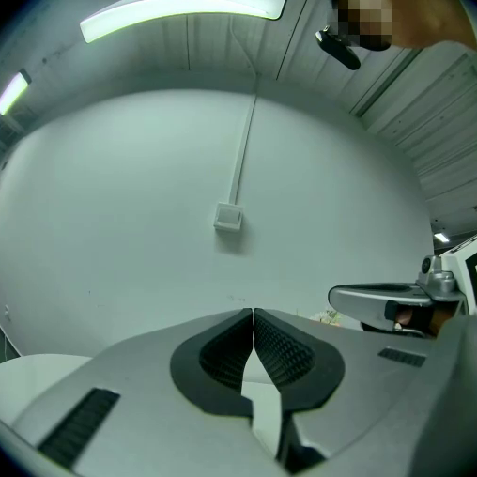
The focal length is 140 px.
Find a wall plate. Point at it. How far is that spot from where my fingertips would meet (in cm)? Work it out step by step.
Where the fingertips would meet: at (260, 302), depth ≈ 11.0 cm
Wall plate: at (227, 217), depth ≈ 44.7 cm
Forward = object depth − fingertip depth = 44.7 − 11.0 = 33.7 cm
Right of the fingertips ≈ -8.3 cm
Down from the fingertips ≈ -11.9 cm
Total distance = √(forward² + right² + down²) = √(33.7² + (-8.3)² + (-11.9)²) = 36.7 cm
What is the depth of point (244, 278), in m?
0.464
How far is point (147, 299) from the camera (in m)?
0.390
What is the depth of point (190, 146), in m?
0.512
